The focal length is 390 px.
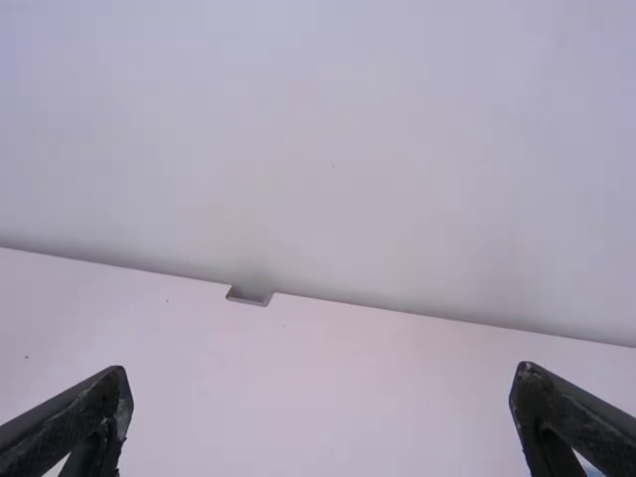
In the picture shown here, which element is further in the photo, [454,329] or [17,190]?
[17,190]

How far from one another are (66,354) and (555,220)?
604 millimetres

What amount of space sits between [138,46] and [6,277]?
425mm

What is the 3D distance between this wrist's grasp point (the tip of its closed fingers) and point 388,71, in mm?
367

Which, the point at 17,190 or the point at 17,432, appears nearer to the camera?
the point at 17,432

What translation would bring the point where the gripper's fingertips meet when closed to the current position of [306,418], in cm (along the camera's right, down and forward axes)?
(-1.4, 15.1, 31.6)

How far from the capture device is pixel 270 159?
477 mm

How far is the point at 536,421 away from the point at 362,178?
0.395 m

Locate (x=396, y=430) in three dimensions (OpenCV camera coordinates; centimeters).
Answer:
(7.9, 19.3, 39.9)

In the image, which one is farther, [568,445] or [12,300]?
[12,300]

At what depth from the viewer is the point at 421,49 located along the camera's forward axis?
373mm

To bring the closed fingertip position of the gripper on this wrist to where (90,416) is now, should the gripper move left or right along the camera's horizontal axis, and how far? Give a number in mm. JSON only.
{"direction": "left", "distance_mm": 48}

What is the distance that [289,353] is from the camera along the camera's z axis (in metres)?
0.481

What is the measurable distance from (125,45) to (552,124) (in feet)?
1.532

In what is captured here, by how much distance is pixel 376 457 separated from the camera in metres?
0.378

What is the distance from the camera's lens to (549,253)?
459mm

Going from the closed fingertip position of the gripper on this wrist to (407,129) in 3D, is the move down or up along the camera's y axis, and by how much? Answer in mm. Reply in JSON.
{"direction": "up", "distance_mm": 157}

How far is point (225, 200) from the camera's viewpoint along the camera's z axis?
1.730 feet

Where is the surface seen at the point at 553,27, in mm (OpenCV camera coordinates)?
(206, -190, 340)

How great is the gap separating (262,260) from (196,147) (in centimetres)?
18.3

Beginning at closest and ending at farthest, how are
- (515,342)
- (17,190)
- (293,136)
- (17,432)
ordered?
(17,432), (293,136), (515,342), (17,190)

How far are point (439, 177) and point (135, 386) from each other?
1.378ft

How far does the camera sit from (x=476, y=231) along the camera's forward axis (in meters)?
0.465

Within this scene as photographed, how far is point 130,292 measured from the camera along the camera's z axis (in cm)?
56.9

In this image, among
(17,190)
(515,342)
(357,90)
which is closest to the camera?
(357,90)

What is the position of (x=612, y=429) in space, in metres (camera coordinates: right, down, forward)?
(0.047, 0.030, 0.063)

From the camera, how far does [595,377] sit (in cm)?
44.7
